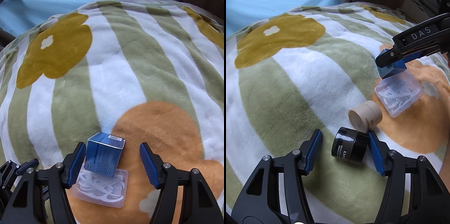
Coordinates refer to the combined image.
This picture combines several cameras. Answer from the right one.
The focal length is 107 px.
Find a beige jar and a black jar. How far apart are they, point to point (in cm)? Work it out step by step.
Beige jar: at (364, 117), depth ≈ 11.0 cm
Black jar: at (349, 146), depth ≈ 9.4 cm
Difference in the image plane ≈ 3.1 cm
Depth difference = 11.0 - 9.4 = 1.6 cm
Straight-line distance = √(difference in the image plane² + depth difference²) = √(3.1² + 1.6²) = 3.5 cm
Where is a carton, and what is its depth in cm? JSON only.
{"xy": [394, 68], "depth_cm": 13.9}
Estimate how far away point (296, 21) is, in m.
0.21
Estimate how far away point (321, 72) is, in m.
0.14
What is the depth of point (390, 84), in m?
0.16
